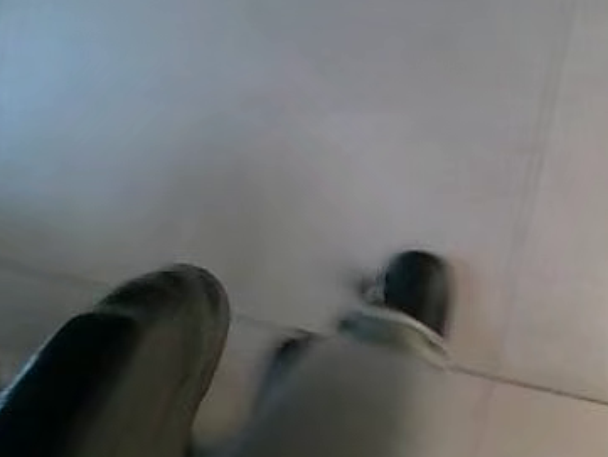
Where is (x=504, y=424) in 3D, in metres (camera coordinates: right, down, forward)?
(0.191, 0.187, 0.633)

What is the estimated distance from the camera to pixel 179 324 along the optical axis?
0.09 meters

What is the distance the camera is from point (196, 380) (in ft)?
0.30

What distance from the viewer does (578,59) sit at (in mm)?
598

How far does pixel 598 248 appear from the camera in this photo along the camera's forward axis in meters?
0.60

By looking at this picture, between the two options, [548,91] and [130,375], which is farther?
[548,91]

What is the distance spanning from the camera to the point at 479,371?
635 millimetres

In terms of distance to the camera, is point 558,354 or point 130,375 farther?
point 558,354

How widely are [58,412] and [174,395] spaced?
0.02 metres

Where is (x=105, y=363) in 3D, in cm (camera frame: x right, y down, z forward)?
(-2.0, 1.4, 7.2)

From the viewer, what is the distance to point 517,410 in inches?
24.71

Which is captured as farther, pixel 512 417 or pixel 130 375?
pixel 512 417

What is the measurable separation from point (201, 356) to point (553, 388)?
0.59 m

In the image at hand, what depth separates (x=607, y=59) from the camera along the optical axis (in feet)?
1.94

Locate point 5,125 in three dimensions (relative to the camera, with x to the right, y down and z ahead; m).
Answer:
(-0.302, -0.105, 0.742)

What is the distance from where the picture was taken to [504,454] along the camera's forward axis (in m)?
0.63

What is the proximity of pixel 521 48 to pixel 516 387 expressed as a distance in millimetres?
317

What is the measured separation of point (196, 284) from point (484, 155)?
557 millimetres

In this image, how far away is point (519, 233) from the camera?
0.62 meters

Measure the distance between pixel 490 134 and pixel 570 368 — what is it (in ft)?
0.76
